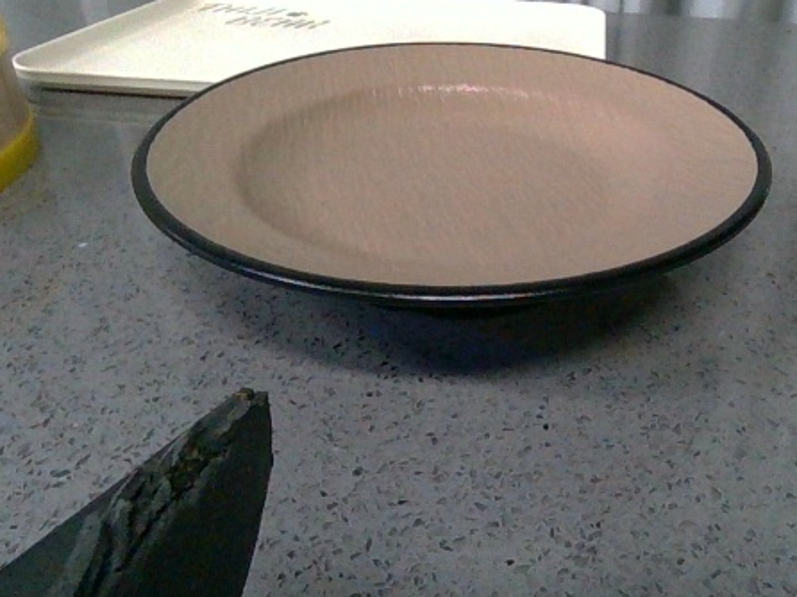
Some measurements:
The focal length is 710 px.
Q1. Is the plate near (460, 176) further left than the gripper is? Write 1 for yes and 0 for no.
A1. 1

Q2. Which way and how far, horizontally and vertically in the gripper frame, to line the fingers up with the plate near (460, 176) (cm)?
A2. Go 2.0 cm left and 5.2 cm down.

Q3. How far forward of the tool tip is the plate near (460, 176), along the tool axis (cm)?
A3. That'd be 19.8 cm.

